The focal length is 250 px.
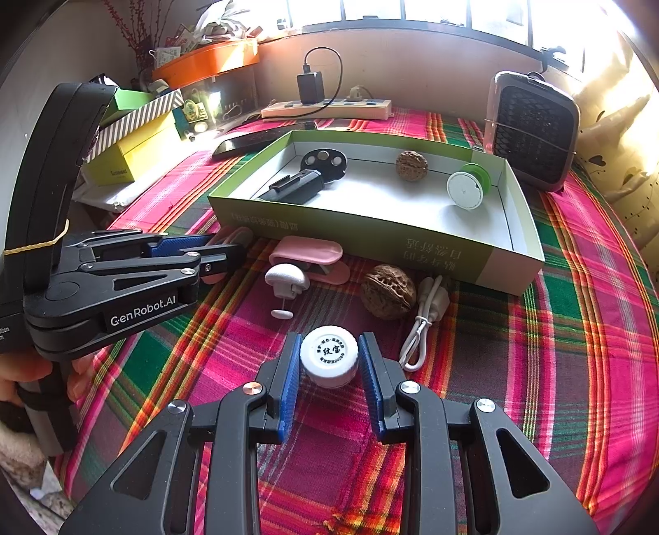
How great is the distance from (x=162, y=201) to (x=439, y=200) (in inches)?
12.93

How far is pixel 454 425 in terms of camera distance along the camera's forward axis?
63mm

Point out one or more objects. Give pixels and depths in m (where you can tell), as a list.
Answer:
- pink case (307, 255): 0.145 m
- white cable (424, 321)
- small white jar (328, 353): 0.113 m
- green cardboard box (358, 230): 0.149 m

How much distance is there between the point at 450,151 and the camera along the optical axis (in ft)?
0.692

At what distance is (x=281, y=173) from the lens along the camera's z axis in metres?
0.258

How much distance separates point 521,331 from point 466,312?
0.041 meters

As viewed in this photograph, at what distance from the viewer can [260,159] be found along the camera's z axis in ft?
0.741

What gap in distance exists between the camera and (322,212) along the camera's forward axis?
0.149 m

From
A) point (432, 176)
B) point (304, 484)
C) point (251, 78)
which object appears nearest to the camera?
point (304, 484)

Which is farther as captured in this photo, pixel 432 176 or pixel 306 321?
pixel 432 176

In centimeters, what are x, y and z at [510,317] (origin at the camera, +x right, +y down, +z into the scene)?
(11.5, 2.6, 12.8)

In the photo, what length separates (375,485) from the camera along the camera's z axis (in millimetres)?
84

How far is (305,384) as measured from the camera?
0.121 m

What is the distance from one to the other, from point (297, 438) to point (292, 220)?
130mm

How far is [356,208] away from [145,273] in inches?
6.43

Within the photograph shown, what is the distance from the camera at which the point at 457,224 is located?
0.599 feet

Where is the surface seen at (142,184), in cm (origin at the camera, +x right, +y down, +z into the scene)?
(-34.0, -16.9, 35.3)

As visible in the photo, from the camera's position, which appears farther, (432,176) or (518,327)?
(432,176)
